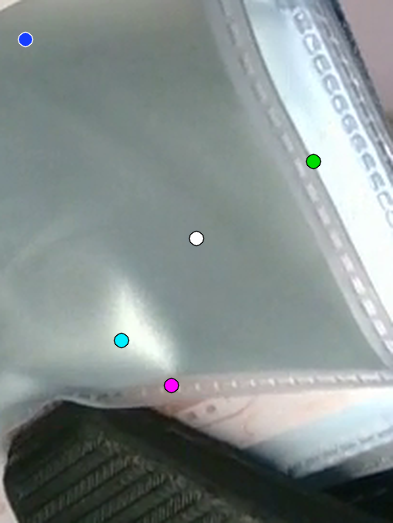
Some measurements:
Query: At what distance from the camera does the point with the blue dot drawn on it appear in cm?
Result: About 7.0 cm.
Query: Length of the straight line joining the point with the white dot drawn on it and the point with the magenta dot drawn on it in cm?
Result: About 1.7 cm.
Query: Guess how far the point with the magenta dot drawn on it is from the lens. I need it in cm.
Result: About 8.9 cm.
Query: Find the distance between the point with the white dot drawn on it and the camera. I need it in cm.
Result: About 8.1 cm.
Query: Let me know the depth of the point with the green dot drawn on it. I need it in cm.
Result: About 7.8 cm.
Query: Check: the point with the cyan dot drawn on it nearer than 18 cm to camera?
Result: Yes.
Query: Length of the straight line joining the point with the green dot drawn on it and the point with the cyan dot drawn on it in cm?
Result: About 2.7 cm.
